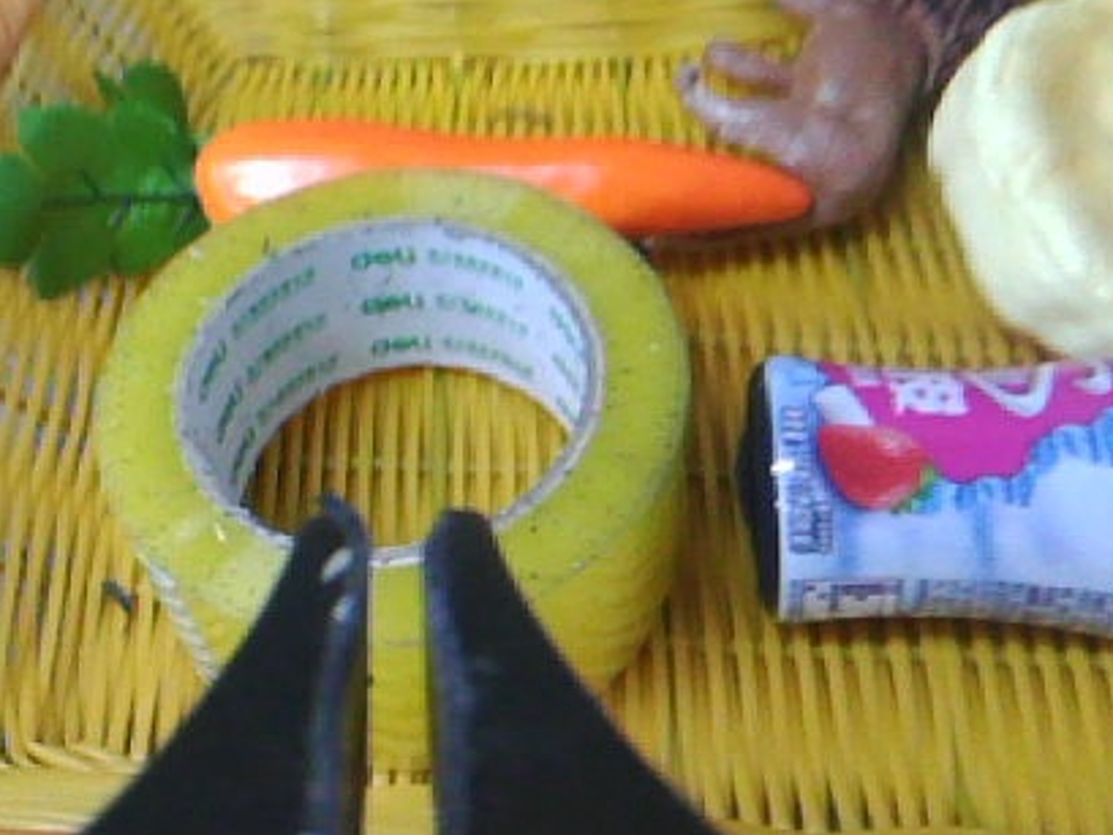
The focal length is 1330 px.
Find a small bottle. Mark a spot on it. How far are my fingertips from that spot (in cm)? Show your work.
Where the fingertips would meet: pixel (385, 608), depth: about 11.7 cm
Small bottle: pixel (1059, 493), depth: about 22.0 cm
Ahead = object depth - fingertip depth = 22.0 - 11.7 = 10.3 cm
Right of the fingertips: about 11.1 cm
Down from the fingertips: about 0.9 cm
Straight-line distance = sqrt(ahead^2 + right^2 + down^2) = sqrt(10.3^2 + 11.1^2 + 0.9^2) = 15.2 cm
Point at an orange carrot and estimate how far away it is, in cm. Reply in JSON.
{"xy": [643, 186], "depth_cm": 30.3}
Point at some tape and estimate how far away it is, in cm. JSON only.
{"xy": [341, 281], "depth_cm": 28.7}
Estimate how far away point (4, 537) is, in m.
0.276
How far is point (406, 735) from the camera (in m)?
0.229
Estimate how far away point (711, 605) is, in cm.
26.2
